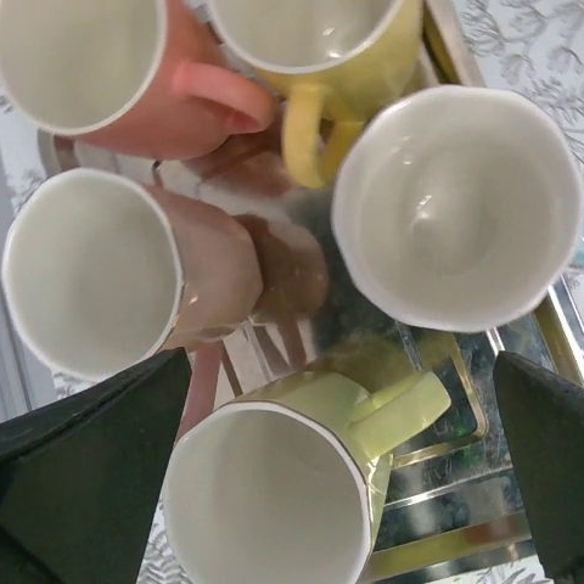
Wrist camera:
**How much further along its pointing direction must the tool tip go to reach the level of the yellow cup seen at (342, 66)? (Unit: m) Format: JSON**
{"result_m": 0.108}

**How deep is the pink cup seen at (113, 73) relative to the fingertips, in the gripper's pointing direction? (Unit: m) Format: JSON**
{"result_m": 0.173}

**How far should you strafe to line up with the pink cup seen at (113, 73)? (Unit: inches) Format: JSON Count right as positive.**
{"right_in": -4.5}

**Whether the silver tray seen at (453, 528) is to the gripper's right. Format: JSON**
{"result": true}

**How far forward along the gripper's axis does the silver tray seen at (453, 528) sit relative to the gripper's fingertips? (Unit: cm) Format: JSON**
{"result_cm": 0.6}

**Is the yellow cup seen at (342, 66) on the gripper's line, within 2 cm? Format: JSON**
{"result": false}

